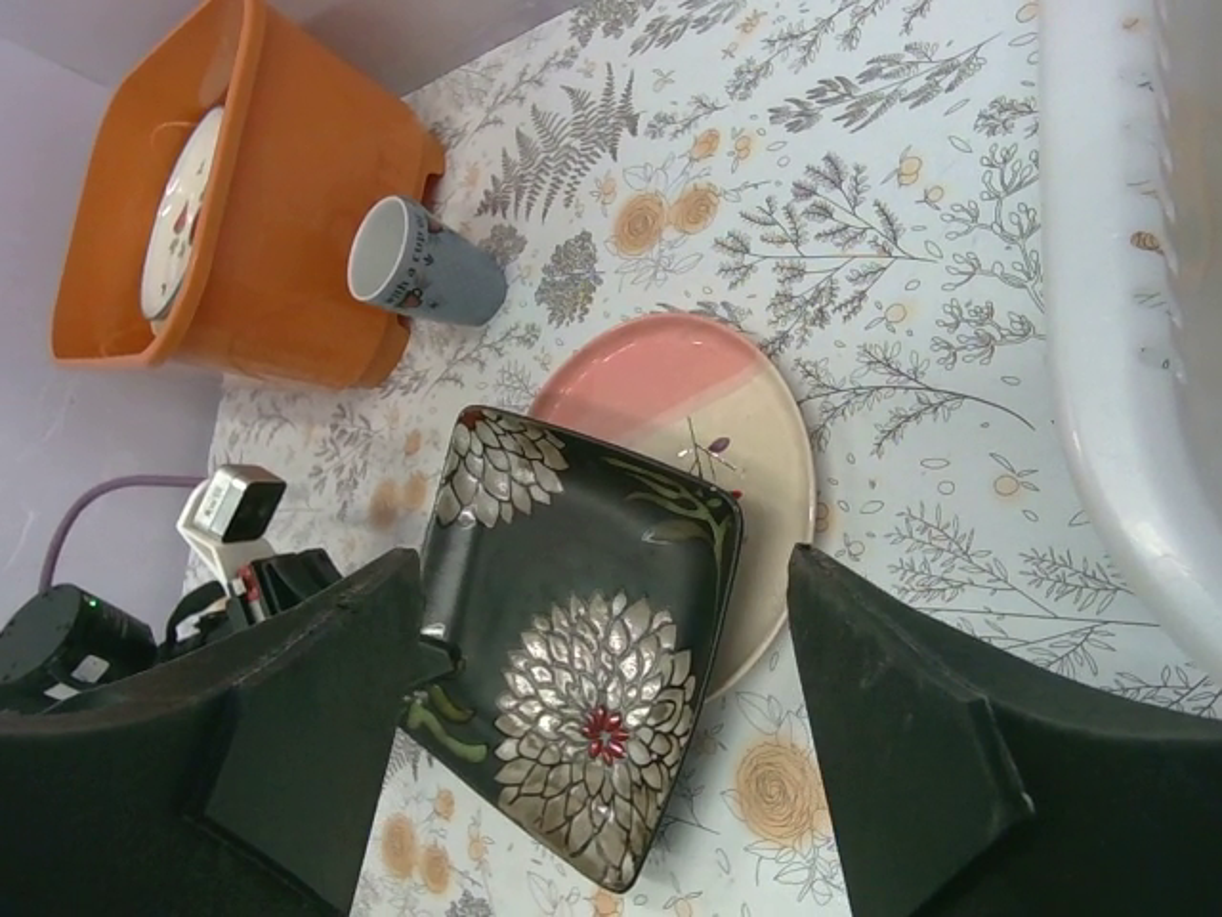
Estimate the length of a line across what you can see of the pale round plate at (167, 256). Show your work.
Physical span ≈ 19.8 cm
Opposite edges: (151, 320), (201, 122)
Span in pixels = sqrt((201 - 151)^2 + (320 - 122)^2) = 204 px
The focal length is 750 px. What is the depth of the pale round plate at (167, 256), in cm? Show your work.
Depth = focal length * physical span / span in pixels = 750 * 19.8 / 204 = 72.8 cm
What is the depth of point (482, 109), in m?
0.583
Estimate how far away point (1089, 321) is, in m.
0.145
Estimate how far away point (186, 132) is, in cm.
73.2
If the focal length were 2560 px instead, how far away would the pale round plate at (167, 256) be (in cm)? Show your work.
Depth = focal length * physical span / span in pixels = 2560 * 19.8 / 204 = 248.5 cm
